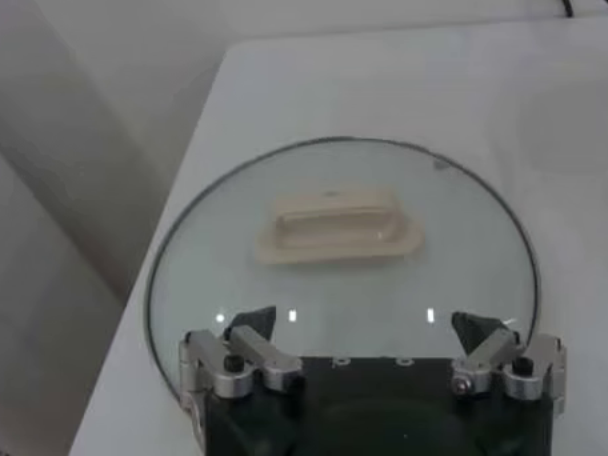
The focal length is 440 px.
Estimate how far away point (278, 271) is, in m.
0.322
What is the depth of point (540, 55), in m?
0.503
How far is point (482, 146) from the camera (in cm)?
40.9
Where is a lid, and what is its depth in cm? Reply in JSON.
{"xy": [374, 196], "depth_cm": 28.2}
